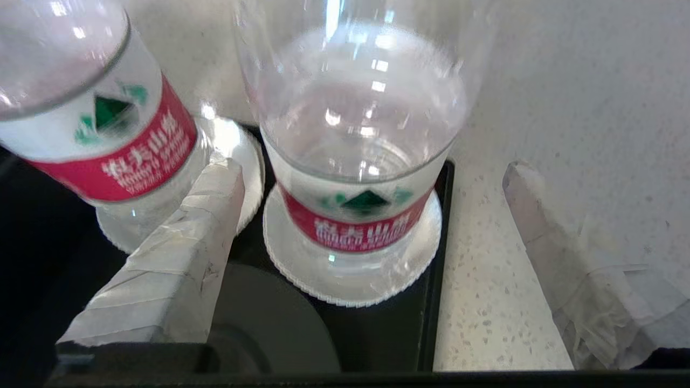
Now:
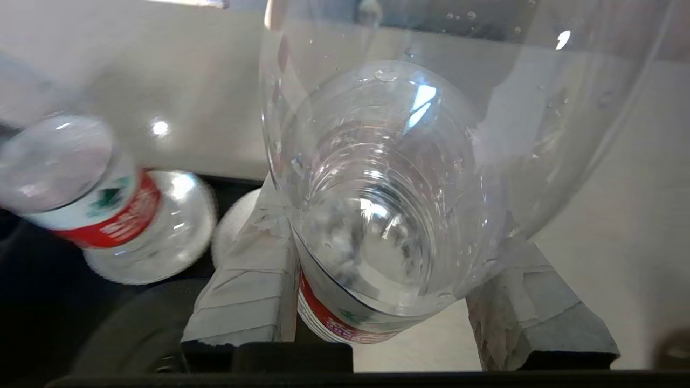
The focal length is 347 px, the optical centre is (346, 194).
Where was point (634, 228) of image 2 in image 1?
out of view
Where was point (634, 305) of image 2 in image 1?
out of view
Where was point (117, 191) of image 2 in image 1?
[125, 106]
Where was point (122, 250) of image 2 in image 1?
[135, 210]
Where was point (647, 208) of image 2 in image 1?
out of view
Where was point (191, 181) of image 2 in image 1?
[238, 132]
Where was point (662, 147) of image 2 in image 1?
out of view
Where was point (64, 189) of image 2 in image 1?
[31, 83]
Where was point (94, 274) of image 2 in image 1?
[103, 242]
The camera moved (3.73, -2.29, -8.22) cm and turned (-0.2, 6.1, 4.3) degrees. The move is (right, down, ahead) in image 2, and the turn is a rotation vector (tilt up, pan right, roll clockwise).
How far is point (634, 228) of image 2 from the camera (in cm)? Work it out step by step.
Same point in image 1: out of view, so can't triangulate
Depth by eye ≈ 30.5 cm
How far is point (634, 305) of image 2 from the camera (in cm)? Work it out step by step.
Same point in image 1: out of view, so can't triangulate
Depth by eye ≈ 27.1 cm
